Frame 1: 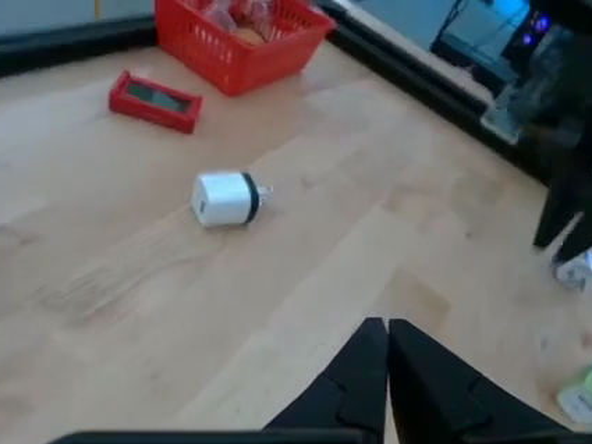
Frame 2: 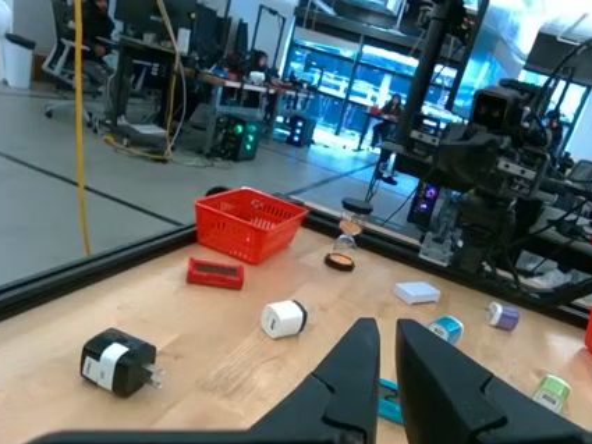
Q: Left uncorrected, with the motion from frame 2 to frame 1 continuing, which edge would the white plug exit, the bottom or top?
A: top
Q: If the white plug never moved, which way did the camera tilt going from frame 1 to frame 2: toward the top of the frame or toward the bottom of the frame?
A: toward the top of the frame
